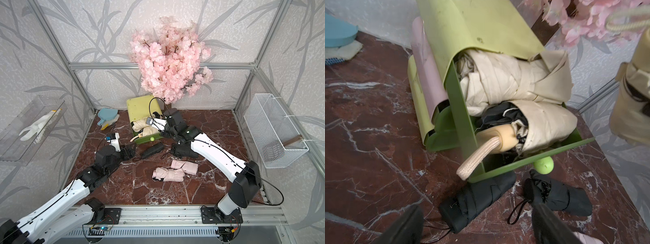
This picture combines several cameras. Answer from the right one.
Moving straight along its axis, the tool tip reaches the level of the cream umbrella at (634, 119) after 8.2 centimeters.
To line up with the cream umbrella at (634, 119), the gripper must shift right.
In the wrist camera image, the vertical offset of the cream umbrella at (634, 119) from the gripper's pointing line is 2.4 centimeters up.
